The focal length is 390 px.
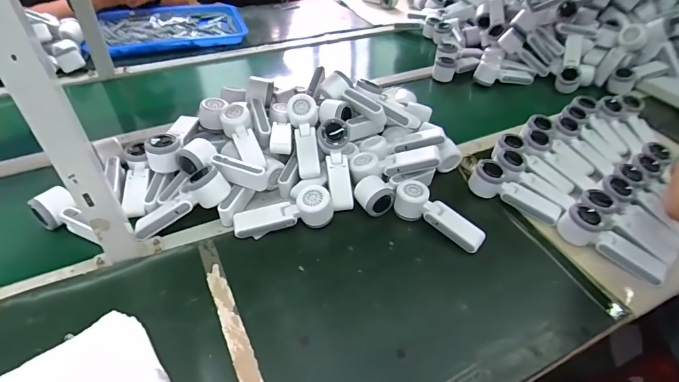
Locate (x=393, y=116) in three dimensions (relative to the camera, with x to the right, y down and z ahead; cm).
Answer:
(10.7, -14.7, 77.1)

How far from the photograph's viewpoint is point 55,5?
1.21m

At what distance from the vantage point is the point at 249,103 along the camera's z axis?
0.81 meters

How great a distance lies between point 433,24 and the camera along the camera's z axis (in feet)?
4.23

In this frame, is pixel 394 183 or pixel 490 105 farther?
pixel 490 105

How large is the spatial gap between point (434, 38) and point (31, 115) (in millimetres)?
1147

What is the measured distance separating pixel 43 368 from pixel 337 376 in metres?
0.34

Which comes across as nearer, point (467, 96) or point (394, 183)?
point (394, 183)

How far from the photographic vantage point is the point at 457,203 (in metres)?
0.78

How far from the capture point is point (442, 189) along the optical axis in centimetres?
80.7

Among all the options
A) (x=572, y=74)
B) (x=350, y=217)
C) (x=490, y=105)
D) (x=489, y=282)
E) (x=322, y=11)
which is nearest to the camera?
(x=489, y=282)

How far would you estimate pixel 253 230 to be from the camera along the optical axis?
652mm

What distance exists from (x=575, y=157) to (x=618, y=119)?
0.730ft

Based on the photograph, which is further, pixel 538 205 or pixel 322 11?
pixel 322 11

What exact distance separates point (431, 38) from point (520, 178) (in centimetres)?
74.4

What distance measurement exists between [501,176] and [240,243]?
1.580 ft

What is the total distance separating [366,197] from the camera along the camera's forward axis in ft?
2.23

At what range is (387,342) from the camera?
0.54 m

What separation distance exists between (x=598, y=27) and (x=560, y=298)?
33.31 inches

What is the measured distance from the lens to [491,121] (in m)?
1.27

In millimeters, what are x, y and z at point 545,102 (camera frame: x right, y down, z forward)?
(585, -251, 1117)

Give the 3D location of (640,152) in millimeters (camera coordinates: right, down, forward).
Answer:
(600, -77, 782)

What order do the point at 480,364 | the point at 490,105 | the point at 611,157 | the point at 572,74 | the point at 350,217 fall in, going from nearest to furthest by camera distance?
the point at 480,364 < the point at 350,217 < the point at 611,157 < the point at 572,74 < the point at 490,105
